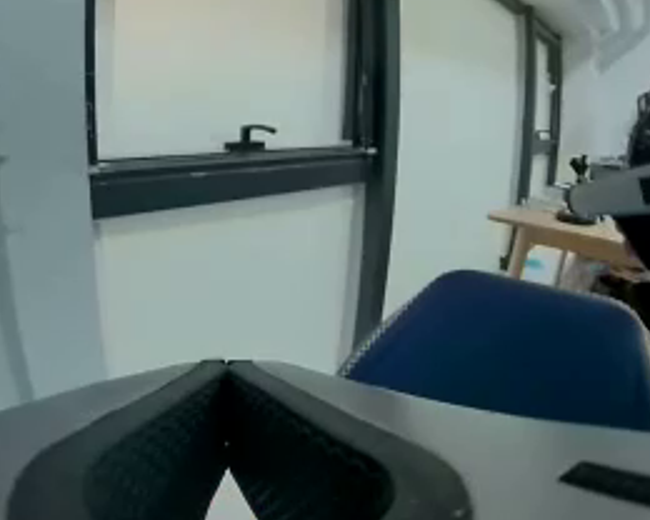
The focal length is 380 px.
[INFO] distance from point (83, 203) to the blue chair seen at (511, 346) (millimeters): 543
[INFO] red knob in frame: no
